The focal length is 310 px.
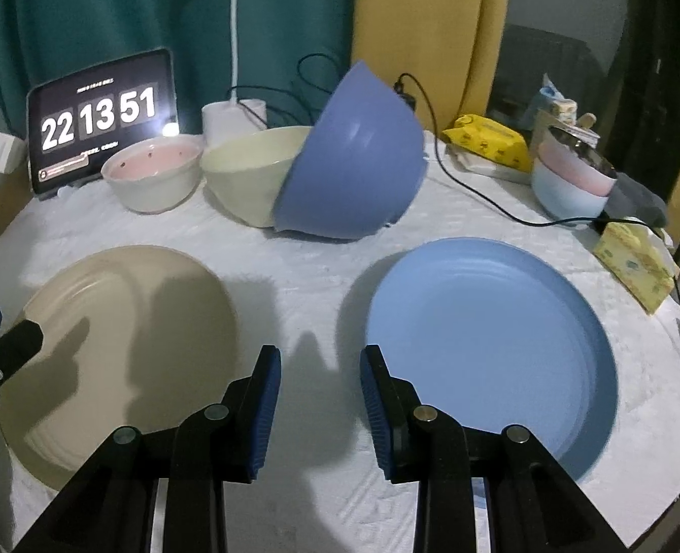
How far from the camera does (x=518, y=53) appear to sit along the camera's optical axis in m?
0.601

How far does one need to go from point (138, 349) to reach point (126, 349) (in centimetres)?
1.0

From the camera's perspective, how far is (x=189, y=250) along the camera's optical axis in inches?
10.04

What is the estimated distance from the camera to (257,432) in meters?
0.073

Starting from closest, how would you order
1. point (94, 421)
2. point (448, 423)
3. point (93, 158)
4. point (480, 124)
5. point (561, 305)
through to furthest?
1. point (448, 423)
2. point (94, 421)
3. point (561, 305)
4. point (93, 158)
5. point (480, 124)

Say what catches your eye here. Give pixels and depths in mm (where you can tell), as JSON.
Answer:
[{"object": "tissue box", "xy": [634, 265]}, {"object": "yellow packet", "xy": [488, 141], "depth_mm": 399}, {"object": "cream bowl", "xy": [248, 175], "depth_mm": 220}, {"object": "blue bowl", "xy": [360, 163], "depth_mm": 189}, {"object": "blue plate", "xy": [490, 346], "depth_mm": 199}]

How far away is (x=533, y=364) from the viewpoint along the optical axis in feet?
0.623

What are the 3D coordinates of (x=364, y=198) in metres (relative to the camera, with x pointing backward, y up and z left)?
(-0.207, 0.052, -0.017)

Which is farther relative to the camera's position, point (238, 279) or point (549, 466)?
point (238, 279)

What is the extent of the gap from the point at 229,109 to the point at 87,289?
29.5cm

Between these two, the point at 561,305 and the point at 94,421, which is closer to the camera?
the point at 94,421

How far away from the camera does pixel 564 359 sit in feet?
0.623

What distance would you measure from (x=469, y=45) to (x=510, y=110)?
1.525 feet

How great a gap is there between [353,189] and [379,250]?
0.292ft

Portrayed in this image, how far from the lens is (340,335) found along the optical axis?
209 mm

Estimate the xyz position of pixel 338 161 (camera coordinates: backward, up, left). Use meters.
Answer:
(-0.184, 0.071, 0.001)

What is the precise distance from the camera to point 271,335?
0.667 feet

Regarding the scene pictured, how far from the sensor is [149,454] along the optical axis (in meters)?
0.060
